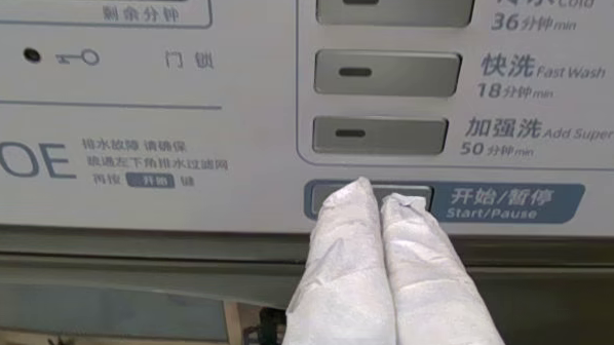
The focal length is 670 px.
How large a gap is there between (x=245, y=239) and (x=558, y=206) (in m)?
0.080

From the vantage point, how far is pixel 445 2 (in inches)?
5.18

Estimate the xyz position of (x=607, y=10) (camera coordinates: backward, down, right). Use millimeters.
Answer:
(-134, -31, 58)

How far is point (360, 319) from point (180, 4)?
7.0cm

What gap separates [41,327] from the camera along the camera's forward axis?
24.0cm

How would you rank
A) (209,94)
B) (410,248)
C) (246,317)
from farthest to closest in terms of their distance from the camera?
(246,317) → (209,94) → (410,248)

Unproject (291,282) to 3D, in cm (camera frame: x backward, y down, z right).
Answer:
(-18.5, 3.1, -0.5)

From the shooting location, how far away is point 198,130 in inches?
5.98

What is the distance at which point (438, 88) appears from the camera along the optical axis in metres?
0.144

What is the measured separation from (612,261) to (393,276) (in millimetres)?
95

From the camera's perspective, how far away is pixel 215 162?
0.519 ft

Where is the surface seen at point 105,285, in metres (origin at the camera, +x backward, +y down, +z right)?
(-0.188, 0.032, -0.057)

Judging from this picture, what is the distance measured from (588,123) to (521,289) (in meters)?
0.060

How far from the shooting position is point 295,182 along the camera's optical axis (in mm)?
162

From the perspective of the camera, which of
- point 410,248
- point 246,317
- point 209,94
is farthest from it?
point 246,317

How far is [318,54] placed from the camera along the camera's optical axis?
13.9 centimetres

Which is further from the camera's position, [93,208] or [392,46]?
[93,208]

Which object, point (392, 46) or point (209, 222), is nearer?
point (392, 46)

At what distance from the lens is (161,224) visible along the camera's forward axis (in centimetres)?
17.2

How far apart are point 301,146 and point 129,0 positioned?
0.157 feet

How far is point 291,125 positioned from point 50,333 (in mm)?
144

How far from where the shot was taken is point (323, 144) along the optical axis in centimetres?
15.4

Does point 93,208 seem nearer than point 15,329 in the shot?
Yes
